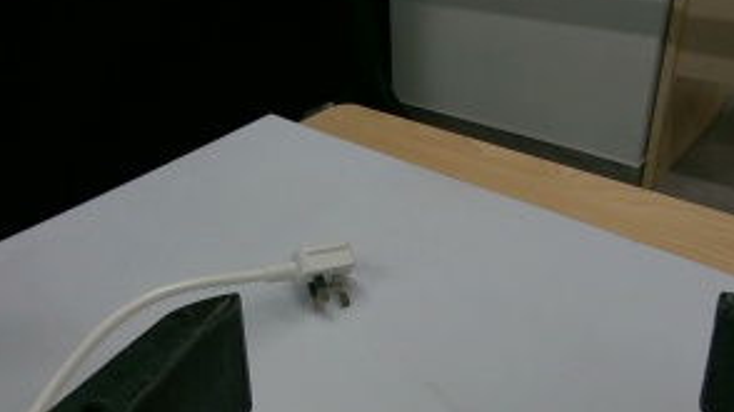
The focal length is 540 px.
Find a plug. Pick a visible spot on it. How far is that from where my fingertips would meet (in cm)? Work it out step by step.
Where the fingertips would meet: pixel (471, 313), depth ≈ 11.2 cm
Plug: pixel (325, 263), depth ≈ 32.2 cm
Ahead = object depth - fingertip depth = 32.2 - 11.2 = 21.0 cm
Right of the fingertips ≈ -7.0 cm
Down from the fingertips ≈ -1.7 cm
Total distance = √(ahead² + right² + down²) = √(21.0² + (-7.0)² + (-1.7)²) = 22.2 cm
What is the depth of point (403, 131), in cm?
56.3
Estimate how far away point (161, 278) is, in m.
0.38
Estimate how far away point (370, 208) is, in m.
0.42
